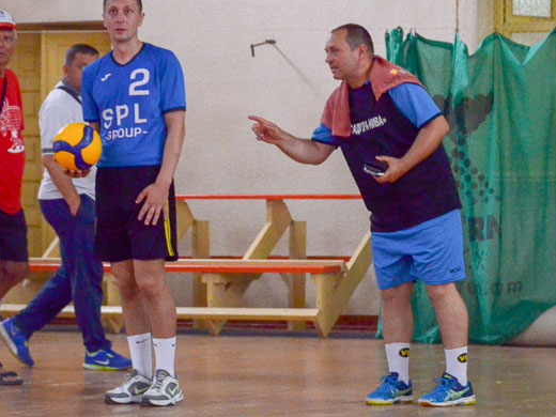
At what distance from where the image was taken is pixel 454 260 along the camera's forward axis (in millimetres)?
10276

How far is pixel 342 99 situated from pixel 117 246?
126 centimetres

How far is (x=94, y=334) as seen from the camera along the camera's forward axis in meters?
13.1

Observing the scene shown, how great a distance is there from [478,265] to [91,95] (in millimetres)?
6300

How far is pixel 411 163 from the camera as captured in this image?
9.94 metres

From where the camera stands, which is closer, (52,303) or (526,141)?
(52,303)

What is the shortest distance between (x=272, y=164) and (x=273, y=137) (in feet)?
32.0

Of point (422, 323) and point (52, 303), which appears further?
point (422, 323)

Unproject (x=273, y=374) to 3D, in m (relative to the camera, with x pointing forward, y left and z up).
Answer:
(12.79, 0.03, -0.93)

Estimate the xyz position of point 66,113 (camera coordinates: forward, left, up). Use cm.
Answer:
(1306, 121, 54)

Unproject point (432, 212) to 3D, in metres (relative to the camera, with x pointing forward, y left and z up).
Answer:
(10.21, -0.69, -0.02)

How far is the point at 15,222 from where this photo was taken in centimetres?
1187

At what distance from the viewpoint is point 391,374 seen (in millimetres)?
10479

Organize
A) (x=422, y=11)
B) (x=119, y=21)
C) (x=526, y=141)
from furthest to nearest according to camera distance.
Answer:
(x=422, y=11)
(x=526, y=141)
(x=119, y=21)

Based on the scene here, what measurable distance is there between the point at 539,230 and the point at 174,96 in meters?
6.51

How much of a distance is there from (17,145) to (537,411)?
11.1ft

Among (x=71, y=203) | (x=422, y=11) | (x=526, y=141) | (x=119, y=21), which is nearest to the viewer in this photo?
(x=119, y=21)

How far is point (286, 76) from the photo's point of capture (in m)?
20.0

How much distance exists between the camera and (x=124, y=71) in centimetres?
1012

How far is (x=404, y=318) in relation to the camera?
10580mm

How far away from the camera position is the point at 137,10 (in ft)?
33.3

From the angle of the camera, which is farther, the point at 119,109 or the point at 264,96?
the point at 264,96

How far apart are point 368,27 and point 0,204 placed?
8381mm
